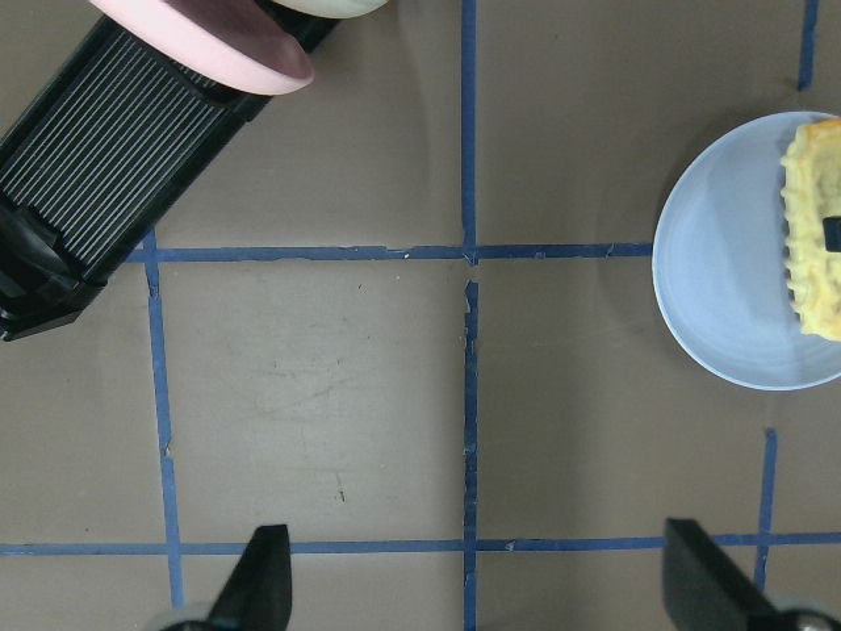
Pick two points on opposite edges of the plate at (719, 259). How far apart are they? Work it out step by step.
Actual span ≈ 19.0 cm
Edges: (739, 128), (749, 387)
Span in pixels = √((749 − 739)² + (387 − 128)²) = 259 px
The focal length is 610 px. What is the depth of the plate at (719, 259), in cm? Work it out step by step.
Depth = focal length × actual span / span in pixels = 610 × 19.0 / 259 = 44.7 cm
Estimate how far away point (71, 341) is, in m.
0.467
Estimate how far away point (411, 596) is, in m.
0.512
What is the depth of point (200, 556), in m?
0.504
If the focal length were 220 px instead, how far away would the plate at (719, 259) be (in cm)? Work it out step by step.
Depth = focal length × actual span / span in pixels = 220 × 19.0 / 259 = 16.1 cm
